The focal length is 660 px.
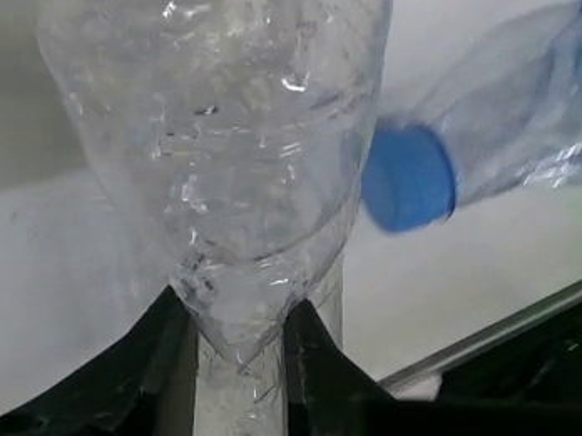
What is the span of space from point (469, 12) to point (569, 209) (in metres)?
0.155

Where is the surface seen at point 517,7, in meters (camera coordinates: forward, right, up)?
(0.230, 0.078, 0.073)

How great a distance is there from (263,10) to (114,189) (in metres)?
0.059

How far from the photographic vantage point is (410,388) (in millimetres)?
319

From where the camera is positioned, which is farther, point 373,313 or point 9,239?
point 373,313

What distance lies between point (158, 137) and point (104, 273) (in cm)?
4.6

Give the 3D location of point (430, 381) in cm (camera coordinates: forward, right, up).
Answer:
(32.9, 7.0, -8.2)

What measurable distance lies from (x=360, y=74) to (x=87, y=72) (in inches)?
3.32

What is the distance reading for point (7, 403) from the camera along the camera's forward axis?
0.615 feet

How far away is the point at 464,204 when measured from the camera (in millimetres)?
209

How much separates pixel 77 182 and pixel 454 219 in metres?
0.165

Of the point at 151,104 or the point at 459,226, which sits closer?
the point at 151,104

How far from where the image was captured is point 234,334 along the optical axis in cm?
14.7

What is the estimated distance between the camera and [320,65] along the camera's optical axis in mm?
186

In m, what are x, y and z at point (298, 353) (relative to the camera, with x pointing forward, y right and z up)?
(0.103, 0.001, -0.021)

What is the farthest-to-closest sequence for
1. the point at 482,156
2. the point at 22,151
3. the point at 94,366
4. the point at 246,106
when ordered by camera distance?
the point at 482,156 > the point at 246,106 > the point at 22,151 > the point at 94,366

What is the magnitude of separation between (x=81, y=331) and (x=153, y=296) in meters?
0.024

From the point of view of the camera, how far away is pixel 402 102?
22.0 cm

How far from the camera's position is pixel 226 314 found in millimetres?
148

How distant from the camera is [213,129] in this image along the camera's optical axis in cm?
17.1

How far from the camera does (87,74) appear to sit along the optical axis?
0.481ft

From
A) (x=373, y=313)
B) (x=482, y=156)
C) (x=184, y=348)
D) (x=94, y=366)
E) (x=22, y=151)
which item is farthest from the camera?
(x=373, y=313)

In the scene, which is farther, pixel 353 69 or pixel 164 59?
pixel 353 69
